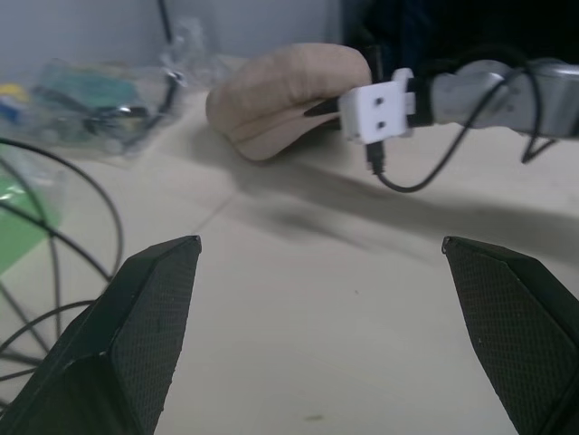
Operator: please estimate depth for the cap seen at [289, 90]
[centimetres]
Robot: About 40.9 centimetres
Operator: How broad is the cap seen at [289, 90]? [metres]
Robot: About 0.105 metres
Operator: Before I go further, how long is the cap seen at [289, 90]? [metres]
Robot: About 0.195 metres
